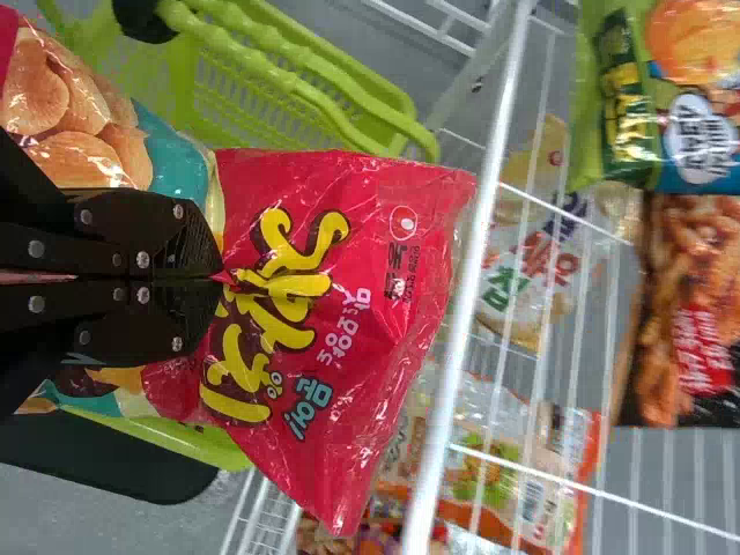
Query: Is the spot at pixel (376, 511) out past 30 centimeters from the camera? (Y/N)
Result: Y
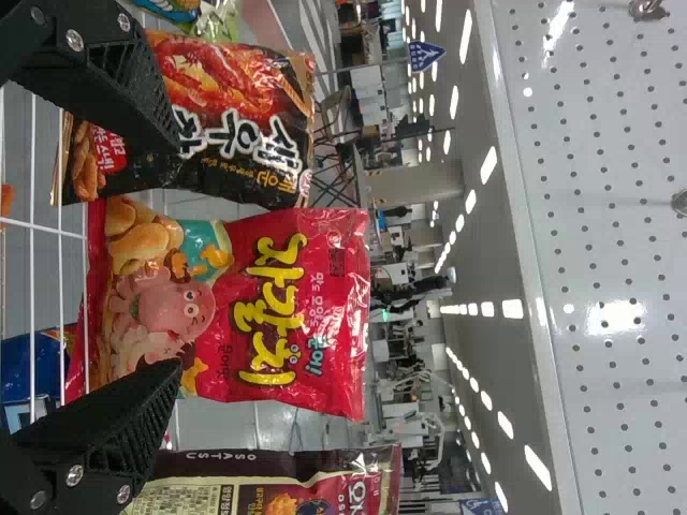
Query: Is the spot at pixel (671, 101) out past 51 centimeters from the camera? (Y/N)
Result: N
